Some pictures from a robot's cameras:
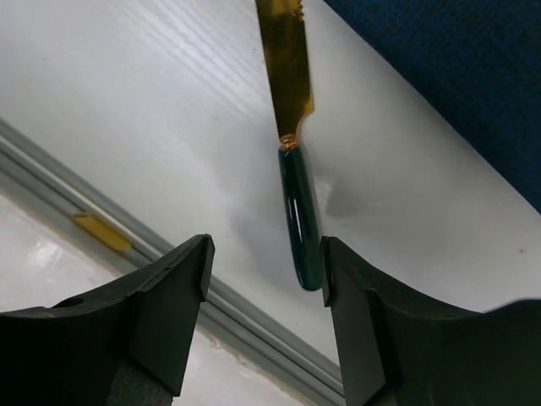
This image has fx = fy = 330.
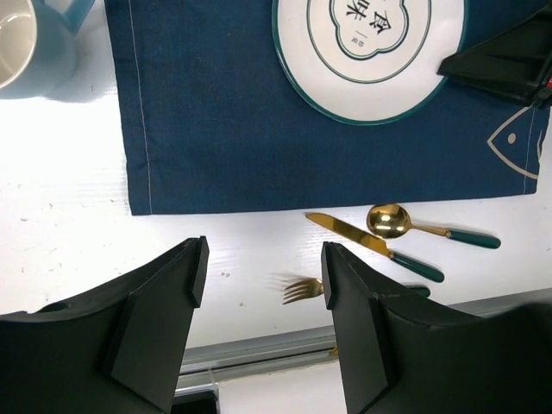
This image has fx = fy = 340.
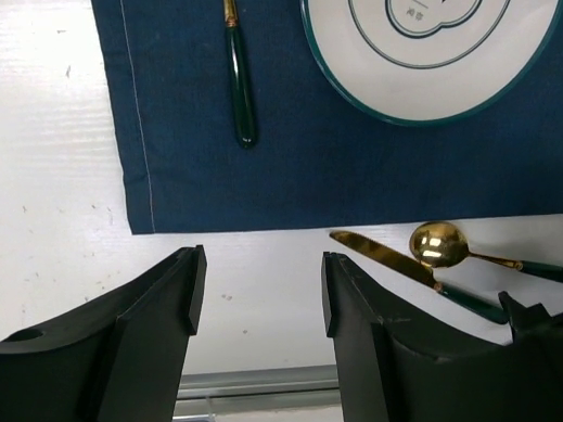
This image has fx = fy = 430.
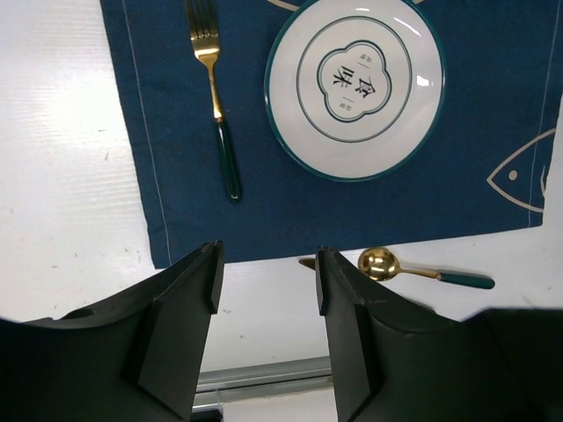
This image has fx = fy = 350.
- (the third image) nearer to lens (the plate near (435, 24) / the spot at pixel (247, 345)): the plate near (435, 24)
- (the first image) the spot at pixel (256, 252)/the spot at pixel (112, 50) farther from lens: the spot at pixel (256, 252)
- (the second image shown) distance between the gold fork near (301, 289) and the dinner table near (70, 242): 0.237 meters
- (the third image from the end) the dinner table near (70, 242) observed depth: 0.312 meters
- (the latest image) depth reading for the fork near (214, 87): 0.326 meters
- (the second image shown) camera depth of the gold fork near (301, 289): 0.379 meters
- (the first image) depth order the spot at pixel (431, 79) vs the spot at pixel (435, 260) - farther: the spot at pixel (435, 260)
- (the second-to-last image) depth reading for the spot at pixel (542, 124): 0.334 meters
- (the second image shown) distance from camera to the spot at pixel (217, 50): 0.293 meters
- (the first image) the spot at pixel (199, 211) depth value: 0.176 meters
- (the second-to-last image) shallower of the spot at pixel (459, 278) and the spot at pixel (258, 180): the spot at pixel (258, 180)
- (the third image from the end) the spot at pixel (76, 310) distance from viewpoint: 0.073 meters
